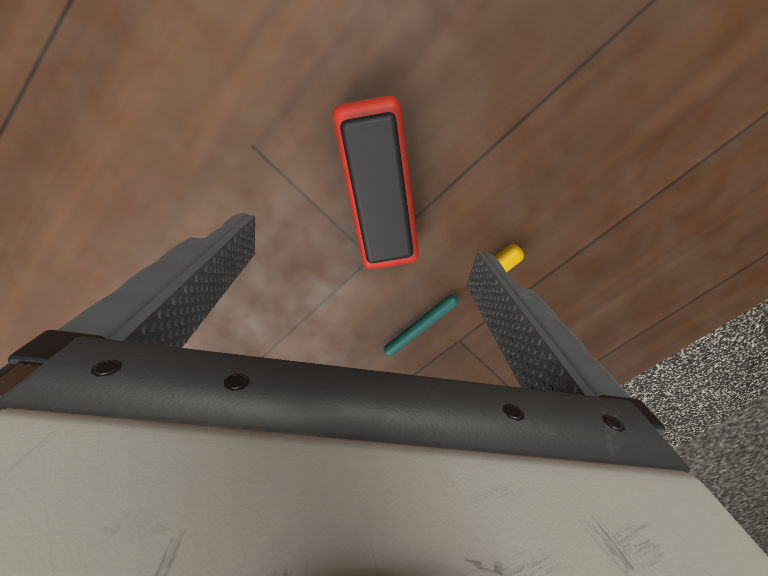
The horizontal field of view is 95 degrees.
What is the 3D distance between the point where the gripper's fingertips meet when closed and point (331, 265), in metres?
0.139

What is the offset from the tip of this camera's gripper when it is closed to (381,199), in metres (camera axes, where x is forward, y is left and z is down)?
(0.057, -0.008, -0.046)

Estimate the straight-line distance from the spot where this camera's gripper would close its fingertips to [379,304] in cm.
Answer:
16.0

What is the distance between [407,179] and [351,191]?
4.4cm

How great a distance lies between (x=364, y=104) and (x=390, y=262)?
0.121 meters

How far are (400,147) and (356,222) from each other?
0.066 m

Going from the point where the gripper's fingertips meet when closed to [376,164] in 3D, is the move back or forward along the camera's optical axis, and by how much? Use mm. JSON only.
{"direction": "forward", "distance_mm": 45}

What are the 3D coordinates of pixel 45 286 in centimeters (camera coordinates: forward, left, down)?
(33.7, 32.7, -0.1)

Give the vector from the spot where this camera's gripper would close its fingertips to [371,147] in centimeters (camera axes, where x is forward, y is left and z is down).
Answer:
(4.0, -0.1, -7.9)

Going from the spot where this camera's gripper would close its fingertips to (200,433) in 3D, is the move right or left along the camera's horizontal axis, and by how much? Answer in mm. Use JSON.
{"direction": "left", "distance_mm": 20}

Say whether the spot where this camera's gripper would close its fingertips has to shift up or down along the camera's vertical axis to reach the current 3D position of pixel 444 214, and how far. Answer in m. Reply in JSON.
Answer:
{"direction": "up", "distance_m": 0.047}

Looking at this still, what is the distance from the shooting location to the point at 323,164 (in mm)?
296

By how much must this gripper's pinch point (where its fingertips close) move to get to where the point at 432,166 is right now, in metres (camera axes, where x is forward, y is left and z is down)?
(0.094, -0.052, -0.084)

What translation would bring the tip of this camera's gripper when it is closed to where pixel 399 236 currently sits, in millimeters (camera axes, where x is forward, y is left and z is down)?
(71, -22, -20)

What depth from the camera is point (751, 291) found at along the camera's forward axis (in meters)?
0.374

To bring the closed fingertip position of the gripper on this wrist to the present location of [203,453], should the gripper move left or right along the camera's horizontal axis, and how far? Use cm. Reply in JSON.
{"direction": "left", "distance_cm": 1.8}

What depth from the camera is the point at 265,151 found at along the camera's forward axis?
290 millimetres

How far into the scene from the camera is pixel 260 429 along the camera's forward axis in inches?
2.40

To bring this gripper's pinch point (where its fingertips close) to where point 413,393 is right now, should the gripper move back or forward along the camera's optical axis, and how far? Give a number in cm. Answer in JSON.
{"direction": "back", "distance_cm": 13.1}

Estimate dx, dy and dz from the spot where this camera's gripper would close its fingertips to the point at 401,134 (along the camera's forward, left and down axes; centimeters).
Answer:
(4.7, -2.3, -9.1)
